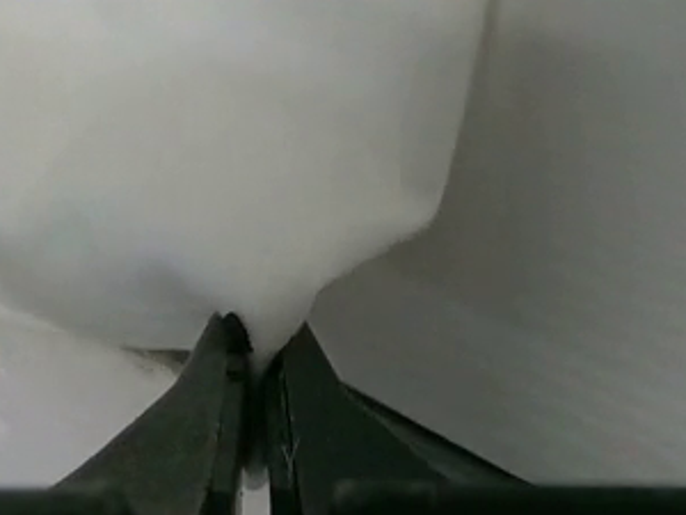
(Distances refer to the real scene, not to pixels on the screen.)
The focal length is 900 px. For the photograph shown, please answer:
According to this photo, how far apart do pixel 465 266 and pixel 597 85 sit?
40mm

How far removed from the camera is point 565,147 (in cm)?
13.9

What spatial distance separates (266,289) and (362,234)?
0.02 meters

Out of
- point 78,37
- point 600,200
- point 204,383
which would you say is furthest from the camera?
point 78,37

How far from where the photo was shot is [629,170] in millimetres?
136

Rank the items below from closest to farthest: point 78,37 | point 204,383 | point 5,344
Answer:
point 204,383, point 78,37, point 5,344

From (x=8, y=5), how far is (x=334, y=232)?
0.08 metres

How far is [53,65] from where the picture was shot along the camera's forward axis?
0.551 ft

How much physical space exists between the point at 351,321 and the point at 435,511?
139mm

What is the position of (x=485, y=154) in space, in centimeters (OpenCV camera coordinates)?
(2.2, -1.7, 14.6)

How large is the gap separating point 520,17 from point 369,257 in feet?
0.16

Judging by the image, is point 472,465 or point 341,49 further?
point 472,465

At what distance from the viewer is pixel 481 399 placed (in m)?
0.17

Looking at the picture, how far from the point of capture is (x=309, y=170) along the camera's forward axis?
0.499 ft

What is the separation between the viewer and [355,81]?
146 millimetres

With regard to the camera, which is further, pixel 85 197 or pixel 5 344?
pixel 5 344

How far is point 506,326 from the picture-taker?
0.16m

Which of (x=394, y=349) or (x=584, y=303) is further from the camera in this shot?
(x=394, y=349)

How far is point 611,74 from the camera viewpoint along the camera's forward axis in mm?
130

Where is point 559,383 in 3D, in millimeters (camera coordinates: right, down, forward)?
(36, 21, 161)

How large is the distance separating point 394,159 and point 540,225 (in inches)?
1.01

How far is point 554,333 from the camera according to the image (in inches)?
6.14

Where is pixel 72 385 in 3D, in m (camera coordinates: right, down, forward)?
(-0.067, 0.032, 0.221)
